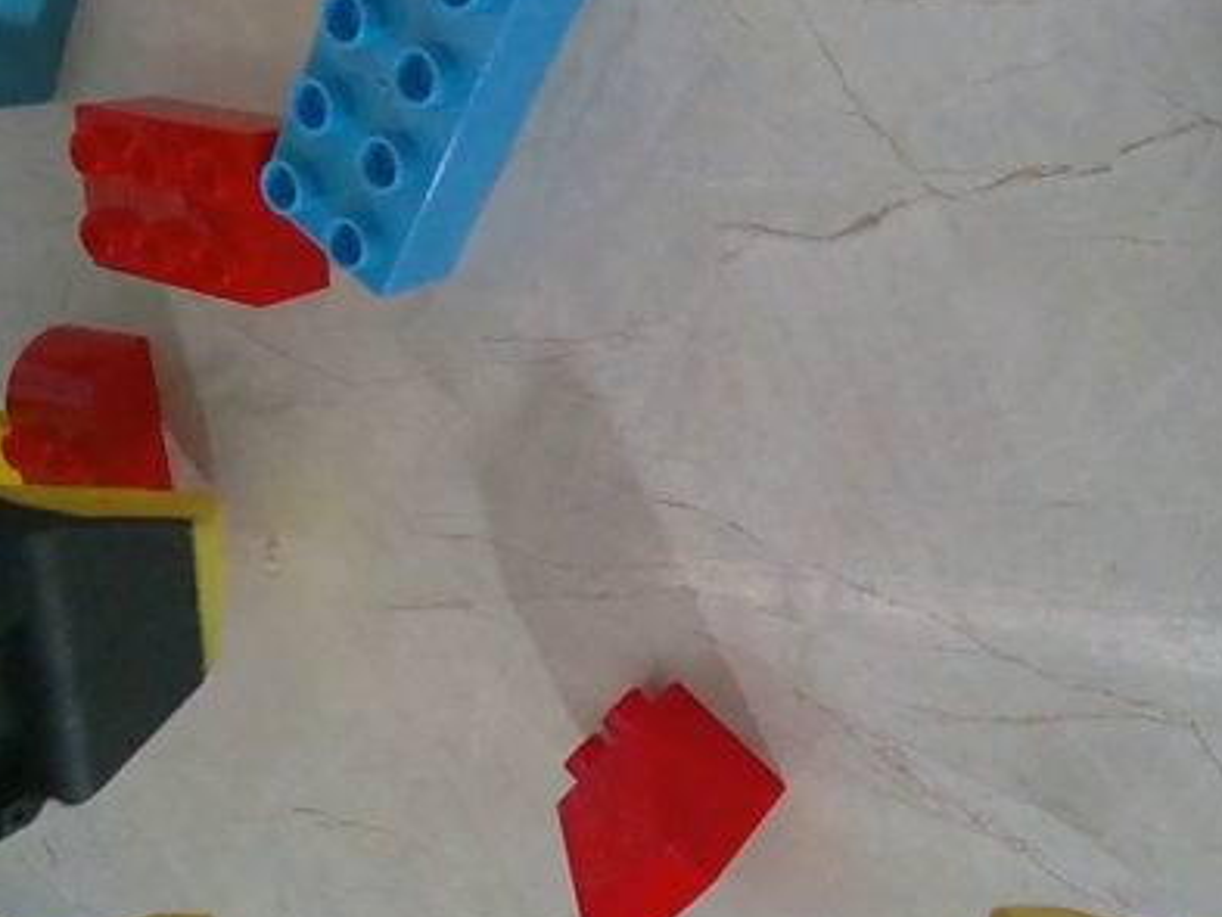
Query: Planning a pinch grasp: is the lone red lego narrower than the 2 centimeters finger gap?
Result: no
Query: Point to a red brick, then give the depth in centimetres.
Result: (197,200), 22.4 centimeters
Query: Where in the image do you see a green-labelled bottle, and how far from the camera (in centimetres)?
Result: I can't see the green-labelled bottle here.
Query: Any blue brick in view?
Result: yes
